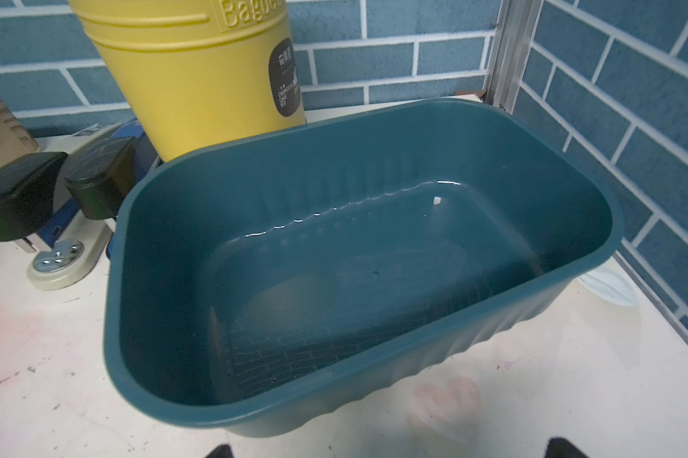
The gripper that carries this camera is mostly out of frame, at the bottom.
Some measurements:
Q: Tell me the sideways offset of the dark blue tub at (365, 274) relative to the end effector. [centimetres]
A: 1.4 cm to the left
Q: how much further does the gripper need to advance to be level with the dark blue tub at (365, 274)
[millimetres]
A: 135 mm
